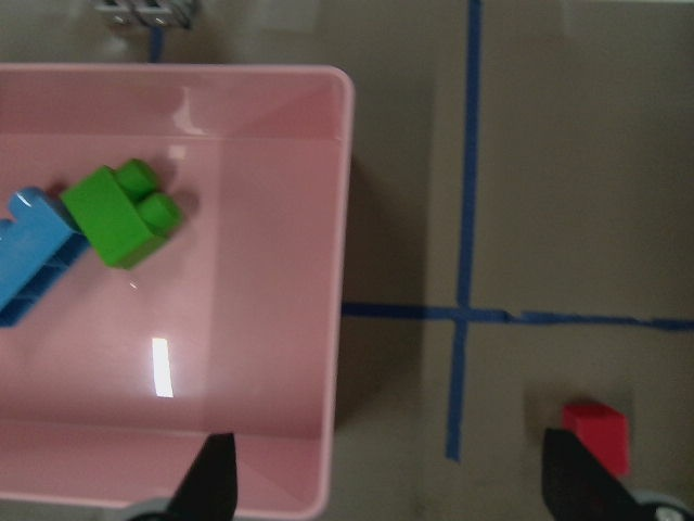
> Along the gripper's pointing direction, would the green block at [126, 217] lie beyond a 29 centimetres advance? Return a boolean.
False
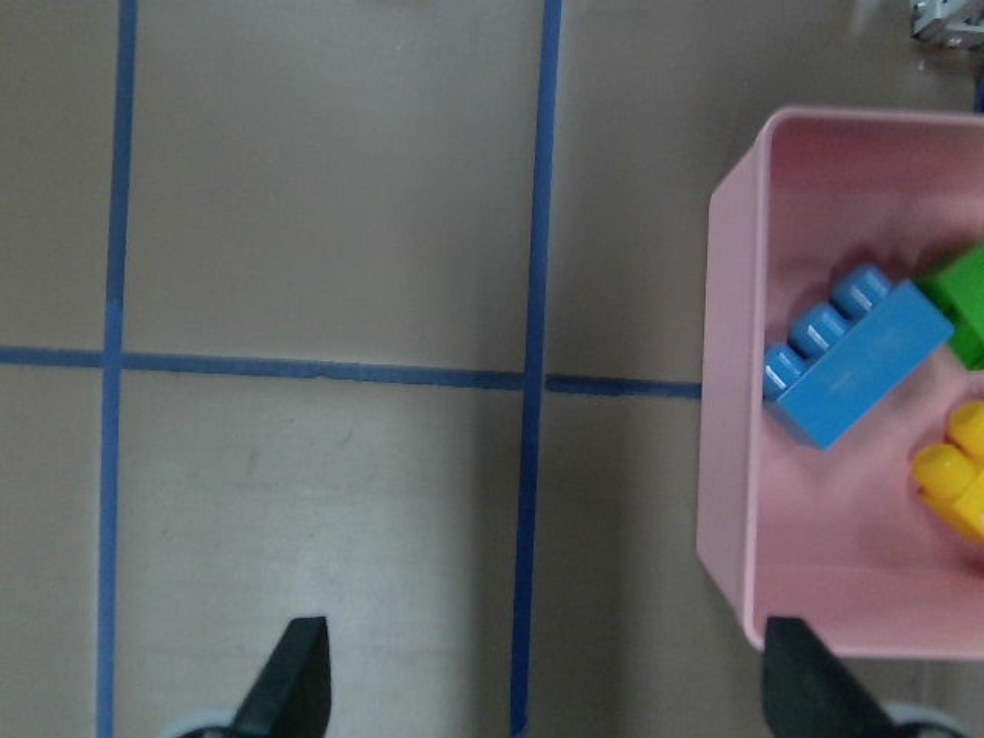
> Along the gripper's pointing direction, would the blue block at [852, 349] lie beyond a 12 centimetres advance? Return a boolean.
True
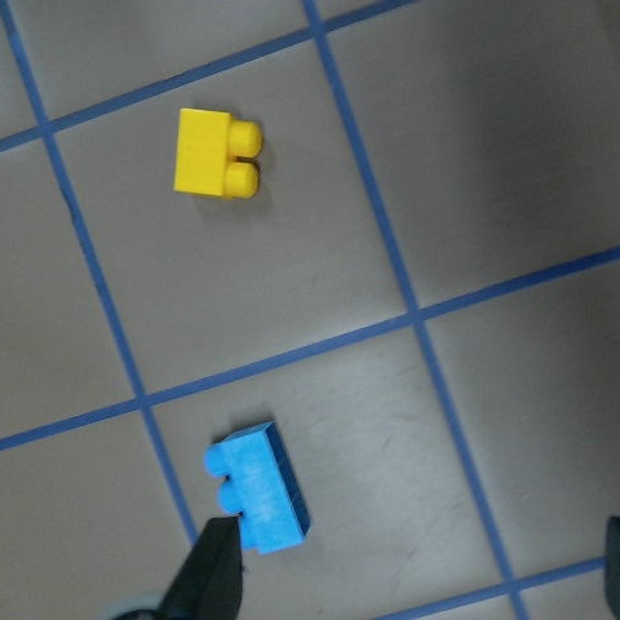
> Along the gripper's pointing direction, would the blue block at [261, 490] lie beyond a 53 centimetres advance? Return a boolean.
False
